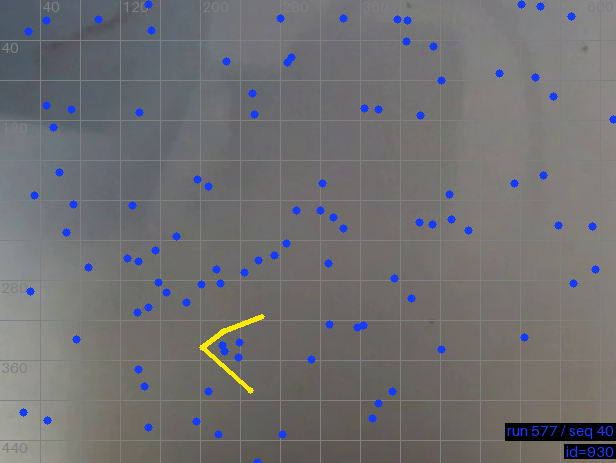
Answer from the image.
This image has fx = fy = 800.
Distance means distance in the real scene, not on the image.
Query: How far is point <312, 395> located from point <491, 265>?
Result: 2.8 centimeters.
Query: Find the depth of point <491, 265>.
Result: 10.0 centimeters.
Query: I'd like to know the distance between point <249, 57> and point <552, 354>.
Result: 5.3 centimeters.
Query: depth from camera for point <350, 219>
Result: 10.0 centimeters.
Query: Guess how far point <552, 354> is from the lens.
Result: 10.1 centimeters.
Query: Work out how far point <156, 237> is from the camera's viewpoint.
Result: 10.1 centimeters.
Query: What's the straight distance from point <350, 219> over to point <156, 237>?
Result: 2.5 centimeters.
